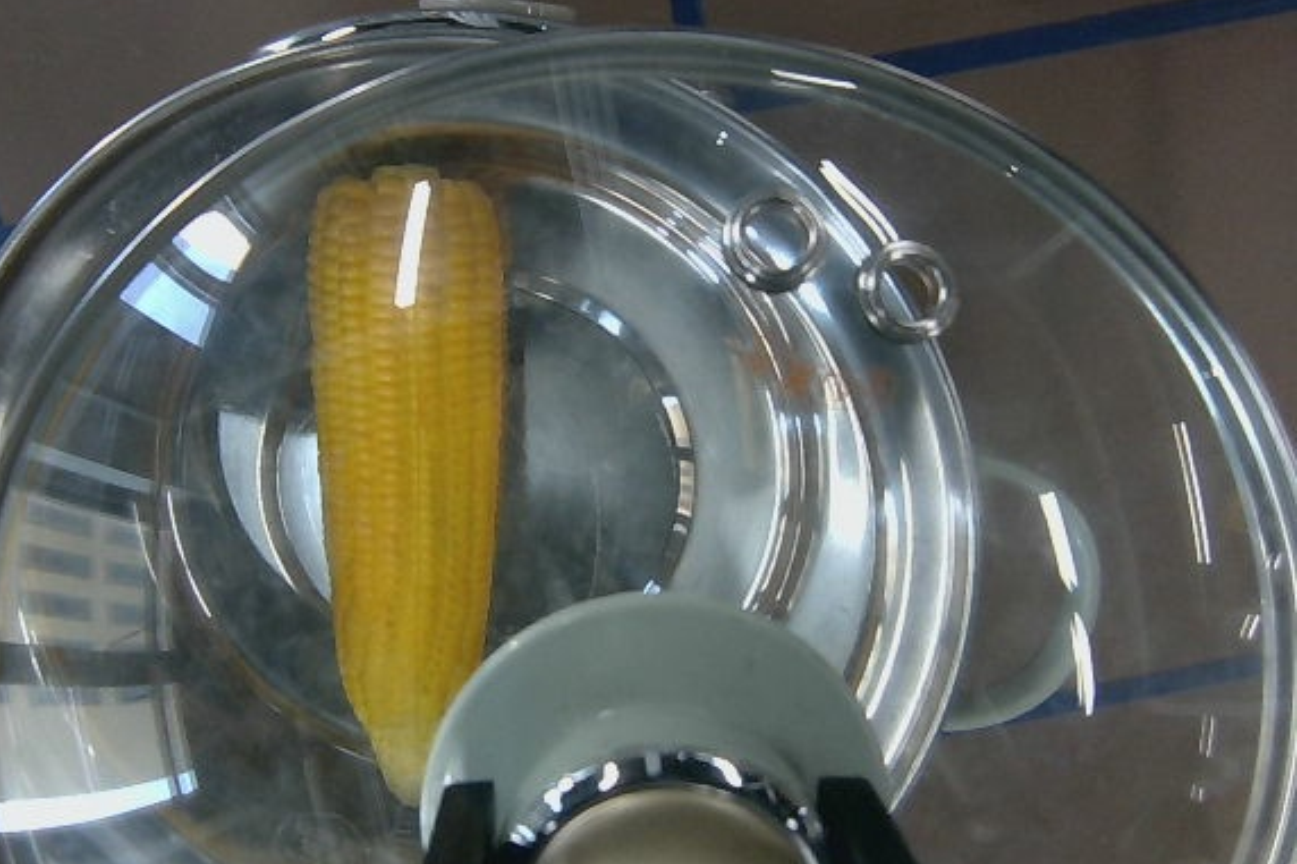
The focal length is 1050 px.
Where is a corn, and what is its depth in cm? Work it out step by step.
Pixel: (407, 277)
Edges: (323, 485), (497, 485)
Apparent span = 497 - 323 = 174 px
True span ≈ 4.7 cm
Depth = focal length * true span / apparent span = 1050 * 4.7 / 174 = 28.4 cm
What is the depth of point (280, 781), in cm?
25.3
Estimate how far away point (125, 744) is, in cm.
21.8
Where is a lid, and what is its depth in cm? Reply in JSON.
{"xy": [735, 323], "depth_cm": 26.6}
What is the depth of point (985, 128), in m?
0.181
